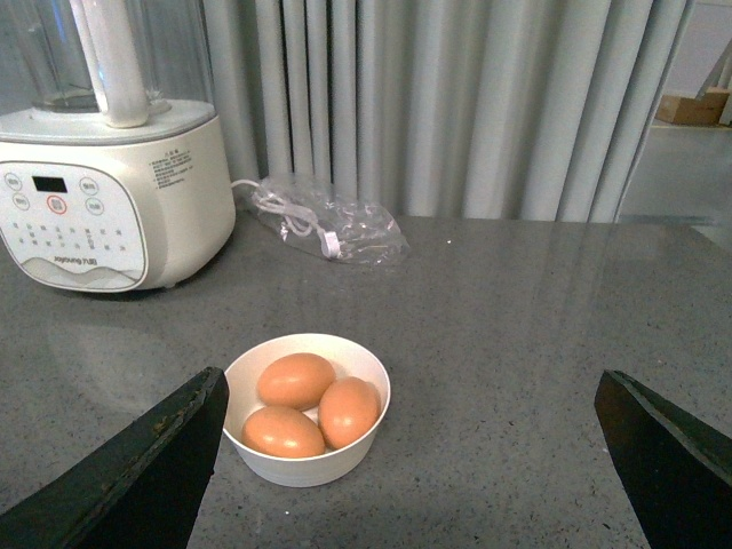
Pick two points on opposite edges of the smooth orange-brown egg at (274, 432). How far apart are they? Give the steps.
Physical size ~ 5.1 cm
Opposite edges: (241, 432), (320, 432)
Size in pixels = 320 - 241 = 79 px
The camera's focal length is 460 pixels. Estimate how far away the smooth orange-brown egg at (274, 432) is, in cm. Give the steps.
Distance = focal length * physical size / size in pixels = 460 * 5.1 / 79 = 29.7 cm
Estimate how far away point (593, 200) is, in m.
0.698
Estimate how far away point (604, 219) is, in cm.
70.6
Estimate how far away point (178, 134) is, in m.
0.432
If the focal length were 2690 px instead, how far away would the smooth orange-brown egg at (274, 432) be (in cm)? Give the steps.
Distance = focal length * physical size / size in pixels = 2690 * 5.1 / 79 = 173.7 cm
